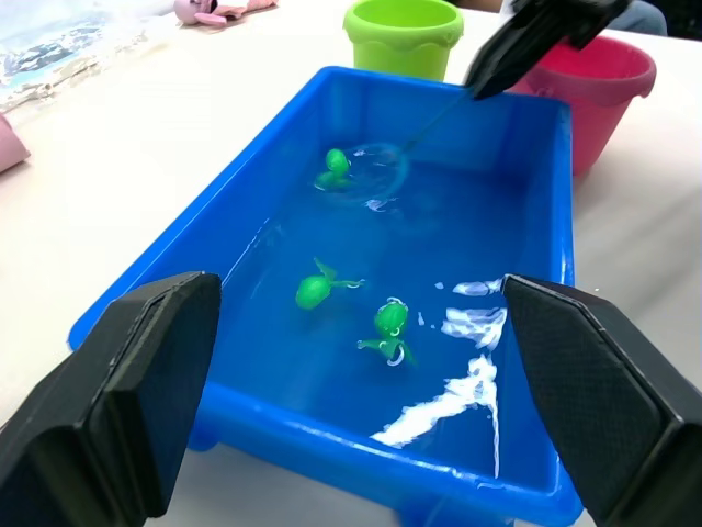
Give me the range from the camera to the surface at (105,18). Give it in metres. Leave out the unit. 0.594
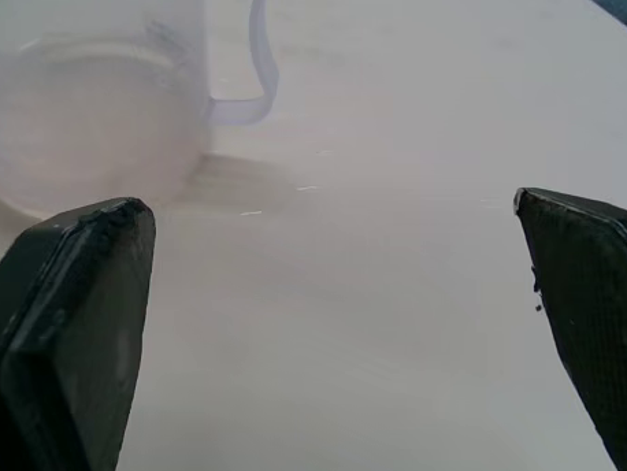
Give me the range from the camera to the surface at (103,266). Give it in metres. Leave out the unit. 0.071
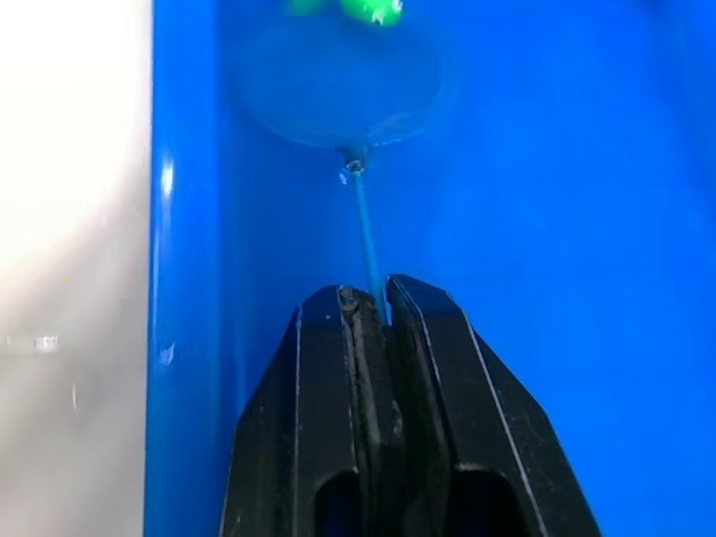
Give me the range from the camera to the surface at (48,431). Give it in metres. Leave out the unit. 0.150
